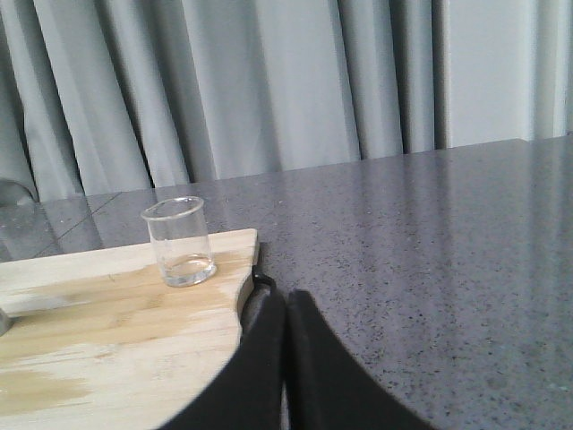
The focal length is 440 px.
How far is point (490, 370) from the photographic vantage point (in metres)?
0.237

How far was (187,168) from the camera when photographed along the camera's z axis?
30.22 inches

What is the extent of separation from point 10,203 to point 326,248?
0.642 m

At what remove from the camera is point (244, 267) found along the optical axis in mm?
366

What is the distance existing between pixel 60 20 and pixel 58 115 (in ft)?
0.496

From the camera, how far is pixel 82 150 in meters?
0.745

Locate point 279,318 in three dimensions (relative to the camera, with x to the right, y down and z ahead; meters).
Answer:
(-0.002, 0.025, 0.098)

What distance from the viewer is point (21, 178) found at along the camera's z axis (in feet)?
2.514

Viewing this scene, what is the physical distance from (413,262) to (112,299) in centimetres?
24.5

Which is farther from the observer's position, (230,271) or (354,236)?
(354,236)

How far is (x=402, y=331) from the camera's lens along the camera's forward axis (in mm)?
281

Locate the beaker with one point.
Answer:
[181,243]

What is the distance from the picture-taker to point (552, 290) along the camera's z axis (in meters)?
0.299

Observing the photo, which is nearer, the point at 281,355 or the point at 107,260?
the point at 281,355

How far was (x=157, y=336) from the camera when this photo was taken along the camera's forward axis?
288 millimetres

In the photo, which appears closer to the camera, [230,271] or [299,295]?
[299,295]

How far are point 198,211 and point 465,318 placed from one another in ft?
0.672

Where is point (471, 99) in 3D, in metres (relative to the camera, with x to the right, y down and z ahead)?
(0.289, -0.168, 0.703)
